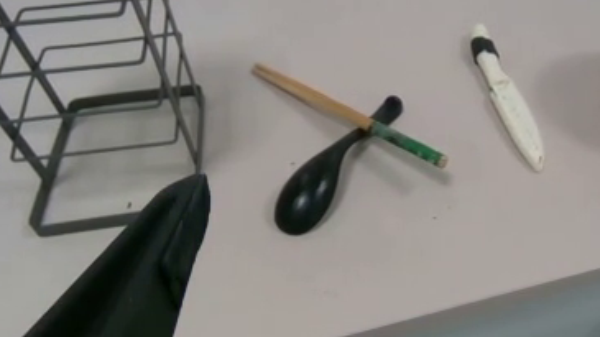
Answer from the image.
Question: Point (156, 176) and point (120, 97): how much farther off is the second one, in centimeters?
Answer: 8.0 centimeters

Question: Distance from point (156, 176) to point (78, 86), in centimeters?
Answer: 16.4 centimeters

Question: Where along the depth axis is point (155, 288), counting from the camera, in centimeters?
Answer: 10.0 centimeters

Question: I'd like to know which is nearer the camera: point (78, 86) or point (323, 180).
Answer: Point (323, 180)

